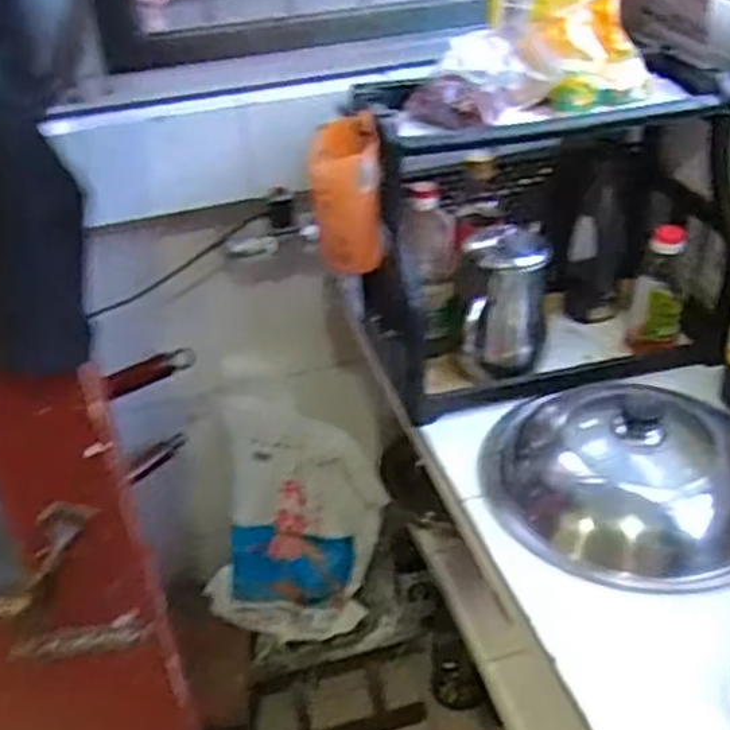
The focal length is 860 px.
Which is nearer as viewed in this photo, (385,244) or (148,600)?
(148,600)

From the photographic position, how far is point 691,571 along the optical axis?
2.864 ft

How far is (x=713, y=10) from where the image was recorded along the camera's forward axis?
1089mm

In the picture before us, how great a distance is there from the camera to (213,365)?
1.387m

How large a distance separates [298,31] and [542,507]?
0.674m

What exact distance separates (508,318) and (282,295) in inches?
17.88

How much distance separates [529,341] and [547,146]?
26.3 cm

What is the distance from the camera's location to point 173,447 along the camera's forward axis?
1394 mm

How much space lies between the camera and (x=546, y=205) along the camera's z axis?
1.159m

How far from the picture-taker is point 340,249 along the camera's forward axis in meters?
0.965

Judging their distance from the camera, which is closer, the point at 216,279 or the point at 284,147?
the point at 284,147

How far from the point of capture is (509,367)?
3.442 ft

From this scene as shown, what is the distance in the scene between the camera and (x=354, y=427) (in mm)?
1434

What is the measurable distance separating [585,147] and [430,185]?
0.722ft

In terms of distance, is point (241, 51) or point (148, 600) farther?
point (241, 51)

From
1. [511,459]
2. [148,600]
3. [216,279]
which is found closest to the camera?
[148,600]

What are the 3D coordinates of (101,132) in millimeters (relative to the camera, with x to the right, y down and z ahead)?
(-311, -274, 1024)

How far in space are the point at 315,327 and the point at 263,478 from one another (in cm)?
26.2

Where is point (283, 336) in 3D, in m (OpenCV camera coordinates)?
(-0.131, -0.047, 1.391)

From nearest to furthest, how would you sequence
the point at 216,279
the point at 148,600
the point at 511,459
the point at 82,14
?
the point at 148,600, the point at 511,459, the point at 82,14, the point at 216,279

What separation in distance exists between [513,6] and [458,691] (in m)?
1.182

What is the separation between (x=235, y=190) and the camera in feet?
3.625

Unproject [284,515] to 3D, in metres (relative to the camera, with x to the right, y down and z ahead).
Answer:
(-0.133, 0.249, 1.428)
